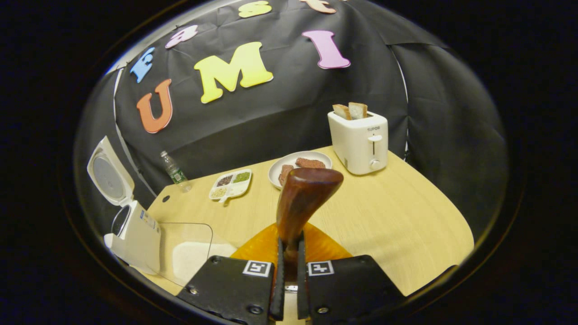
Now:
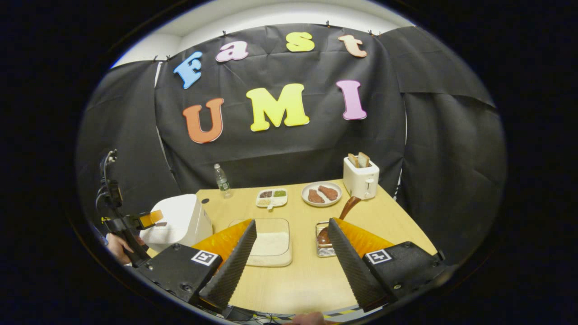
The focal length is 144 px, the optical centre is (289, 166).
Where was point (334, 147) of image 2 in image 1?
[314, 104]
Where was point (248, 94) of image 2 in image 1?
[196, 65]
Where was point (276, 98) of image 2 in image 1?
[228, 61]
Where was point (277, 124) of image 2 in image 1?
[232, 88]
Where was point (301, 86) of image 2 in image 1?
[259, 44]
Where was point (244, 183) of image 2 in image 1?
[207, 170]
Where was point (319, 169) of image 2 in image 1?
[298, 137]
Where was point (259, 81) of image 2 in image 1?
[208, 50]
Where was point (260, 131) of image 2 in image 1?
[212, 101]
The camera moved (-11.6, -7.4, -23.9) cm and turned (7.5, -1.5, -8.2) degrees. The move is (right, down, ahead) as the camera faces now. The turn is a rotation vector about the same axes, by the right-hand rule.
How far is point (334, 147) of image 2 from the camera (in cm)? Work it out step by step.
Same point in image 1: (314, 104)
Lens distortion: too large to triangulate
Depth: about 83.7 cm
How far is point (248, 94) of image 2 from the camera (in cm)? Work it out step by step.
Same point in image 1: (196, 65)
Lens distortion: too large to triangulate
Depth: about 74.6 cm
